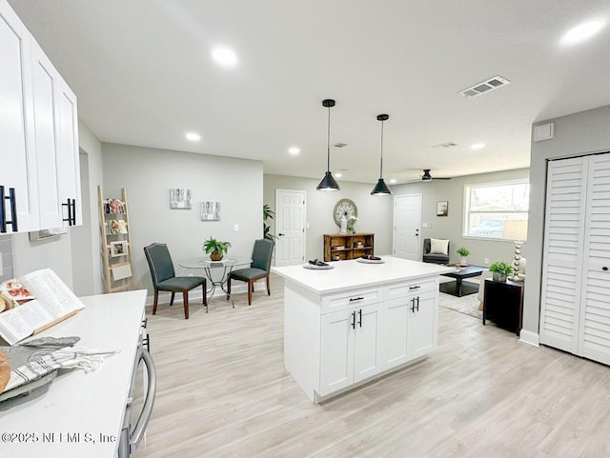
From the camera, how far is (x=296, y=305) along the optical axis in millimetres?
2291

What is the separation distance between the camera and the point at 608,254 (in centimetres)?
254

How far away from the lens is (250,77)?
2062 millimetres

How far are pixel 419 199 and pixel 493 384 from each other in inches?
247

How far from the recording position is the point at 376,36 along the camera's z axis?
159 centimetres

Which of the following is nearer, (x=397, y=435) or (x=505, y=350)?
(x=397, y=435)

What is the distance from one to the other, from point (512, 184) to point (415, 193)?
8.12ft

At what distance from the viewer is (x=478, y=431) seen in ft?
5.94

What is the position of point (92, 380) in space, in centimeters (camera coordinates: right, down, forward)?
(-76, 54, 96)

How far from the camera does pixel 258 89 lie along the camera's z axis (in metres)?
2.25

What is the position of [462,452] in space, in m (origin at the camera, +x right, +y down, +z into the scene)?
(0.98, 1.39, 1.65)

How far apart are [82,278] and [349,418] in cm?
339

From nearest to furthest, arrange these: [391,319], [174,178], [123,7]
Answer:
[123,7], [391,319], [174,178]

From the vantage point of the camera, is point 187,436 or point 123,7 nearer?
point 123,7

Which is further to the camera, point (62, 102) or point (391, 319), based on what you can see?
point (391, 319)

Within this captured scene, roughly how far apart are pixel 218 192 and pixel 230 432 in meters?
3.61

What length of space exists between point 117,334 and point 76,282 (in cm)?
260

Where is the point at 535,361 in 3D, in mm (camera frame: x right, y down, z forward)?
(2331, 1342, 2697)

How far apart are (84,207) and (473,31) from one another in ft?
13.5

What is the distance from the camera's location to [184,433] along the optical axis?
5.83 feet

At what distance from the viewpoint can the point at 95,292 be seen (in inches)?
132

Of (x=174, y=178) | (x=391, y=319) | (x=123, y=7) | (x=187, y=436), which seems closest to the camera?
(x=123, y=7)

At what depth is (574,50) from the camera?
1.71m
